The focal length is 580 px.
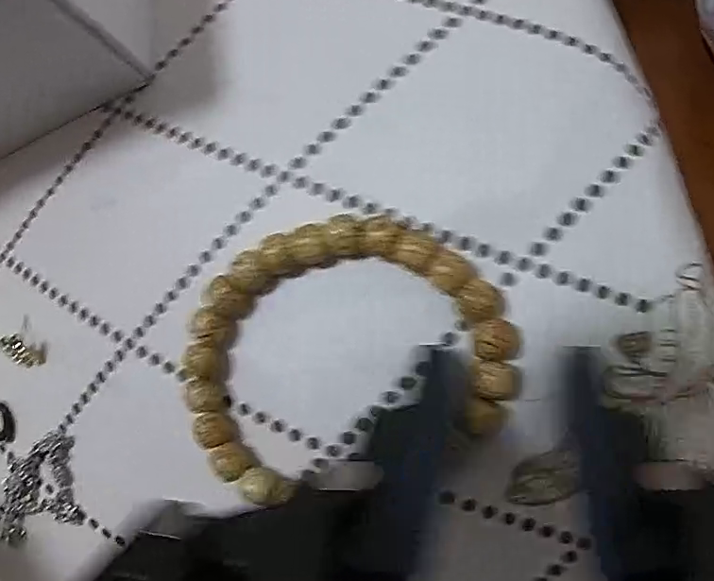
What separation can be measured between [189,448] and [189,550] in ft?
0.175

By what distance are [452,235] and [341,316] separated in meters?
0.028

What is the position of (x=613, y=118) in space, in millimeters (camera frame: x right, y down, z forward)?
(54, -36, 111)

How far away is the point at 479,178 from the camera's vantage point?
0.117 meters

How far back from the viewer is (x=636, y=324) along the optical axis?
0.350 ft

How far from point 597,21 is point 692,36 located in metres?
0.538

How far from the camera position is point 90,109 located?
0.144 metres

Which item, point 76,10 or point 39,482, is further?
point 39,482

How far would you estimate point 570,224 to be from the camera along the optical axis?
11.2cm

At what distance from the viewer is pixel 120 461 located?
0.132 meters

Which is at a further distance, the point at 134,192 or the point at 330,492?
the point at 134,192

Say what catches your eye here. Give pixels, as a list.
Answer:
- wooden bead bracelet (341, 331)

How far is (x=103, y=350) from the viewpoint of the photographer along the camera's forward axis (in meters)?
0.135

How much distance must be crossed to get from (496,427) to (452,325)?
2.2 centimetres

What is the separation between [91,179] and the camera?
0.141 meters

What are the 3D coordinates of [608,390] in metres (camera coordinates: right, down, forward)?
(0.049, 0.021, 0.107)

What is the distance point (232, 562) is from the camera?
0.252 ft
